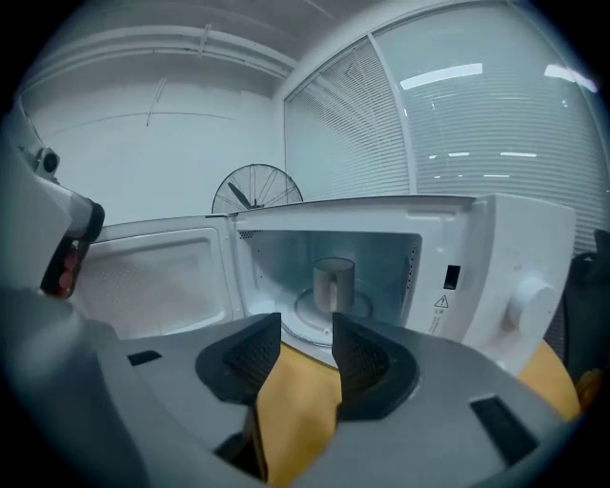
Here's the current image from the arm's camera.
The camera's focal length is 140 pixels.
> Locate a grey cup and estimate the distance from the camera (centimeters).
<334, 284>, 24 cm
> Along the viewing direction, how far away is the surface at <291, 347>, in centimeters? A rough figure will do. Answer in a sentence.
Its depth is about 24 cm.
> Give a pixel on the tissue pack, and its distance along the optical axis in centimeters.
I can't spot any tissue pack.
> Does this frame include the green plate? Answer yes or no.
No
